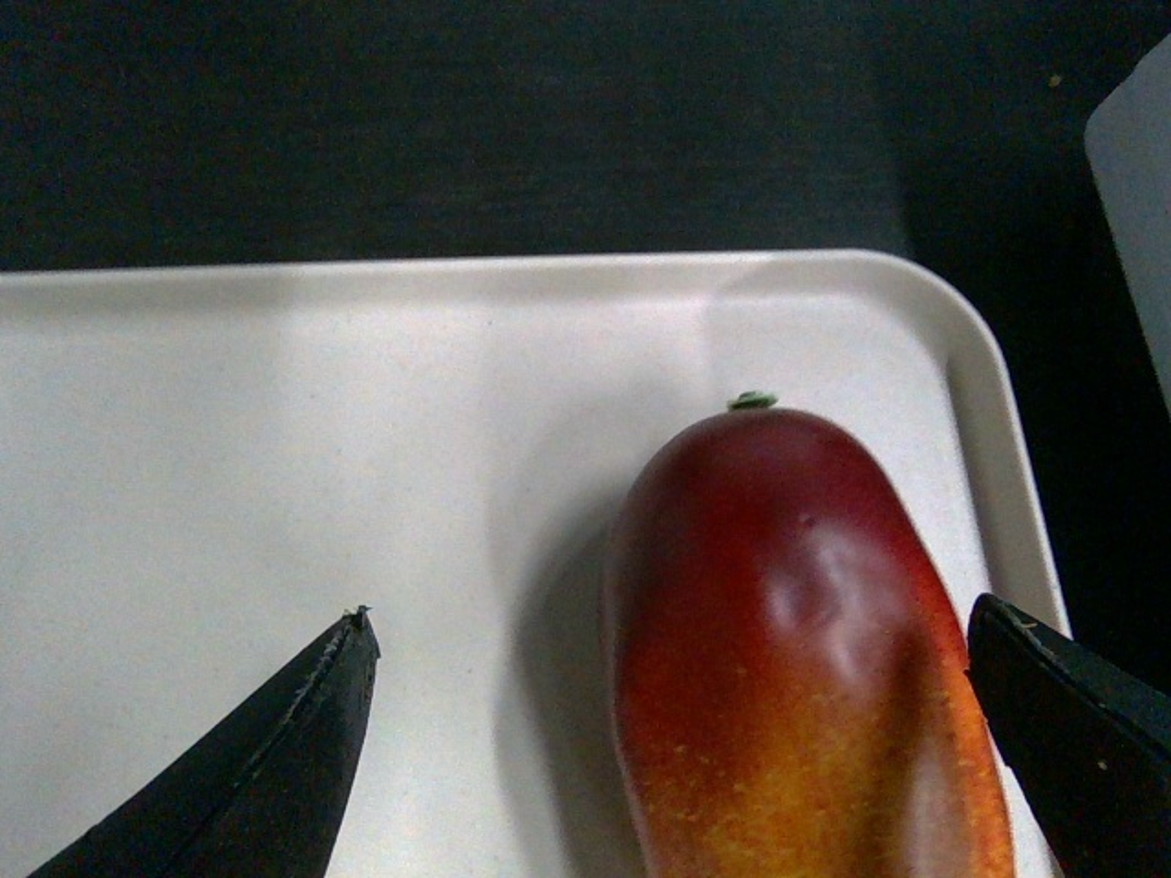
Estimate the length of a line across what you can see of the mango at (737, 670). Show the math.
Actual size ~ 5.4 cm
Edge pixels: (613, 701), (956, 618)
Size in pixels = sqrt((956 - 613)**2 + (701 - 618)**2) = 353 px
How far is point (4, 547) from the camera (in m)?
0.157
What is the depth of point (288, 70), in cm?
19.7
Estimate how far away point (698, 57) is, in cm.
20.5
